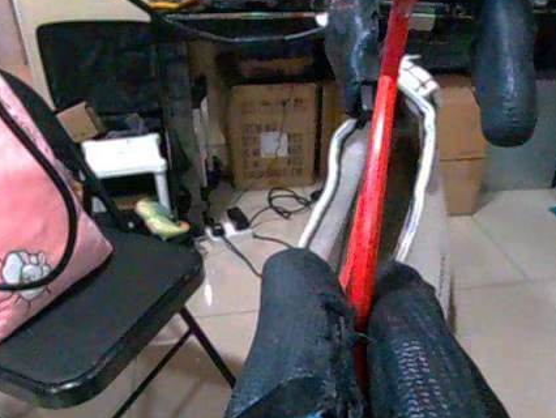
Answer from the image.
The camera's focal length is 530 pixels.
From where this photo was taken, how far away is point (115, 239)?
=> Point (115, 239) sits about 1020 mm away.
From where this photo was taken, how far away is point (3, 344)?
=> Point (3, 344) sits about 796 mm away.
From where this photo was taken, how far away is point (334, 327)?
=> Point (334, 327) sits about 72 mm away.
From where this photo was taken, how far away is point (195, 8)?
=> Point (195, 8) sits about 1469 mm away.
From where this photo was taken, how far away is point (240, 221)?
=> Point (240, 221) sits about 1756 mm away.
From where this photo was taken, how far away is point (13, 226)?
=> Point (13, 226) sits about 809 mm away.
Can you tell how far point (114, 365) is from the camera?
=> The camera is 774 mm from point (114, 365).
